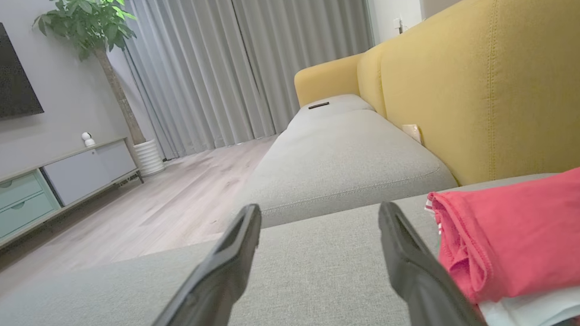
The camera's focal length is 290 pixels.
Prompt: Tell me the distance from the viewpoint to the potted plant located at x=89, y=16.
Response: approx. 2958 mm

Prompt: Estimate how far from the lens the spot at pixel x=452, y=20 is.
Response: approx. 630 mm

Prompt: For this image, is the camera closer to the garment located at x=564, y=230 or not, when compared with the spot at pixel x=24, y=221? Reply YES or NO.
Response: YES

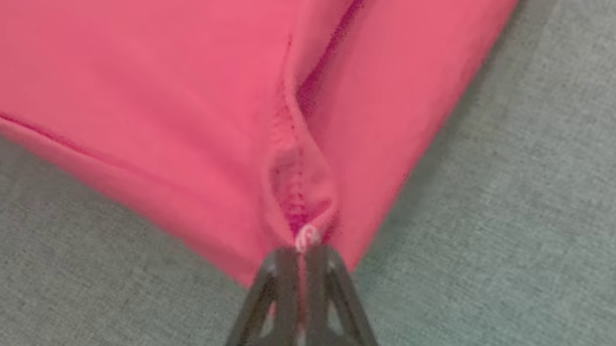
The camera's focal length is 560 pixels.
Prompt: Tell me the distance from the viewpoint to the garment located at x=202, y=49.
Response: approx. 174 mm

Prompt: Estimate how far from the lens the spot at pixel x=540, y=79 is.
Response: approx. 183 mm

Prompt: For this image, is the camera closer to the spot at pixel x=30, y=227 or not, when compared with the spot at pixel x=457, y=342? Reply YES or NO.
Response: NO

